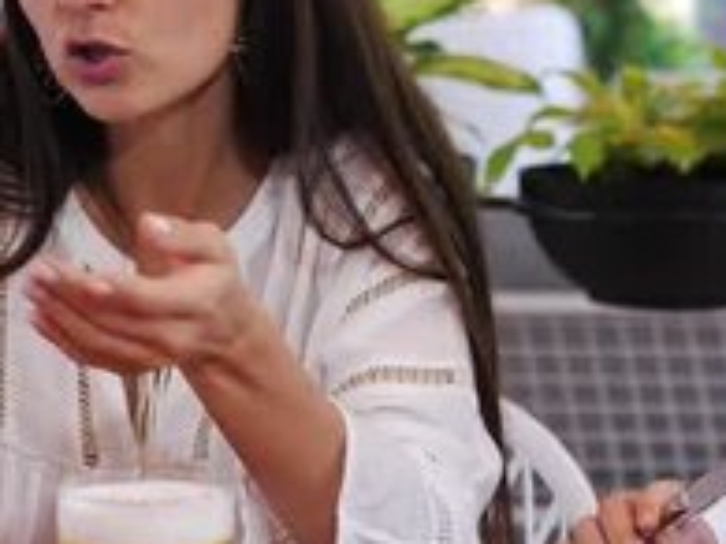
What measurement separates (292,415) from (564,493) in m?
0.47

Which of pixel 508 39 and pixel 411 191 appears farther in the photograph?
pixel 508 39

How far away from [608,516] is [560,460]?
0.45 m

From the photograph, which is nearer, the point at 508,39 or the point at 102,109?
the point at 102,109

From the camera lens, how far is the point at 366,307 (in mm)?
2278

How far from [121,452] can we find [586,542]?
0.43 m

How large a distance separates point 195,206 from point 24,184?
13 cm

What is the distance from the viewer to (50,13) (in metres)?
2.28

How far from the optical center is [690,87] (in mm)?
3808

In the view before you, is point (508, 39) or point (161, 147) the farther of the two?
point (508, 39)

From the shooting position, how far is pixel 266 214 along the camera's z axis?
2.38 metres

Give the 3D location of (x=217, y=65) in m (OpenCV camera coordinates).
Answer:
(-0.11, -0.15, 2.34)

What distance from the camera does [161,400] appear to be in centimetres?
232

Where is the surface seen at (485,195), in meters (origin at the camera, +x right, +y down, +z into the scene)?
(0.16, -0.10, 4.09)

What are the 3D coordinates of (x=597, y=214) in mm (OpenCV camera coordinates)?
(272, -67, 3667)

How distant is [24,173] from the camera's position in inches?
95.8

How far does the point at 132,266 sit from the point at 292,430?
1.16ft

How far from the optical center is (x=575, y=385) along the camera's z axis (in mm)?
3906

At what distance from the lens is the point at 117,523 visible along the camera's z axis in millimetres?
1504

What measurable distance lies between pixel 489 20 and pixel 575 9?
0.52ft

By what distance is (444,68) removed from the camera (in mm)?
3791
